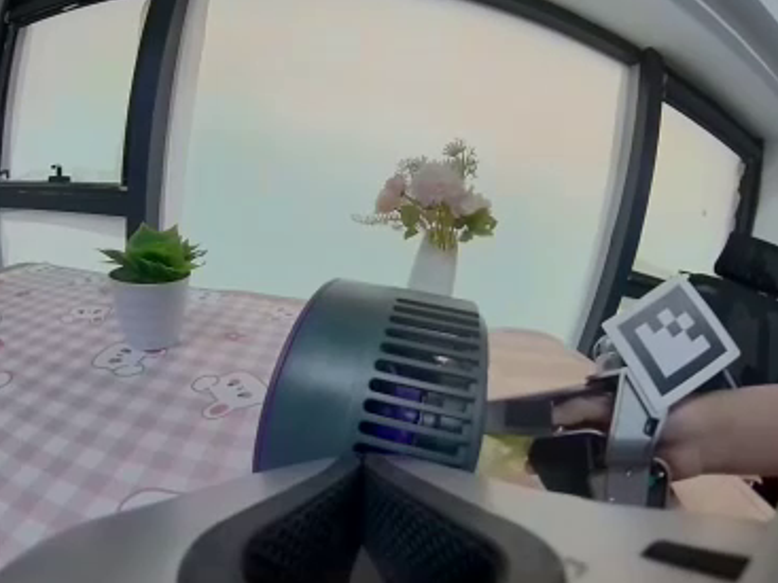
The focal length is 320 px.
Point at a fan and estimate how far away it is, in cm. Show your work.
Location: (393, 378)
Opposite edges: (272, 375), (486, 375)
Size in the image = 486 - 272 = 214 px
Physical size ≈ 8.8 cm
Depth = focal length · physical size / size in the image = 320 · 8.8 / 214 = 13.2 cm
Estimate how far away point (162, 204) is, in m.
0.969
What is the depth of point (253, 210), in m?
1.001
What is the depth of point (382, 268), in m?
1.059
